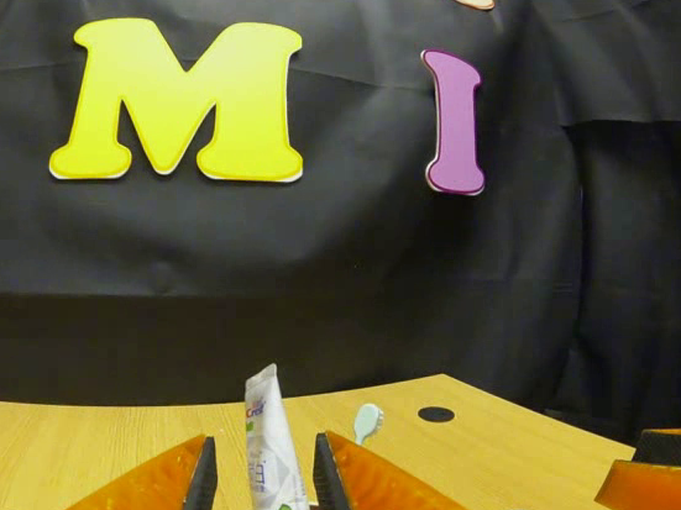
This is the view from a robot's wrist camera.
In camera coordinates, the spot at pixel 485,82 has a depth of 0.689 metres.
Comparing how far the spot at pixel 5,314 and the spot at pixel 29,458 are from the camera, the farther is the spot at pixel 5,314.
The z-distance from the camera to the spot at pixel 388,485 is 0.097 metres.
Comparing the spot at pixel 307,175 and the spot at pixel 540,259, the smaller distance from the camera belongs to the spot at pixel 307,175.
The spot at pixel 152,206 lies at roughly 0.444 metres from the camera.
